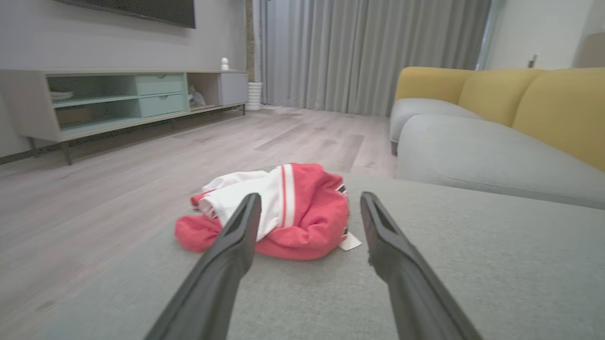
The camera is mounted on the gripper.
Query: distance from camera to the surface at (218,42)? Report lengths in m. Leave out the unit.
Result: 2.967
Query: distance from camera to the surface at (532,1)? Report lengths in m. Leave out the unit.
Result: 1.969
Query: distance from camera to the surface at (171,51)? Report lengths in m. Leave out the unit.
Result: 2.367
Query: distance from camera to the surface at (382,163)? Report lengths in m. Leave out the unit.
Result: 1.722
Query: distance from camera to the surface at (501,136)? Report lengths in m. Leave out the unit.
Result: 0.939
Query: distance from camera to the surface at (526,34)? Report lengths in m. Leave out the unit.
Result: 2.004
